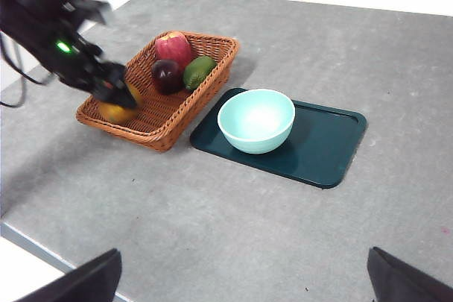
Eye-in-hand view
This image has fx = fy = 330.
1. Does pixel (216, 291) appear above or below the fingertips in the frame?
below
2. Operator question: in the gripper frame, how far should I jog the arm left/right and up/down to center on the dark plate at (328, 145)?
133 millimetres to the right, 73 millimetres down
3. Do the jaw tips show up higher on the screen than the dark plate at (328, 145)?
no
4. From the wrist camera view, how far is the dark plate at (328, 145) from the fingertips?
438 millimetres
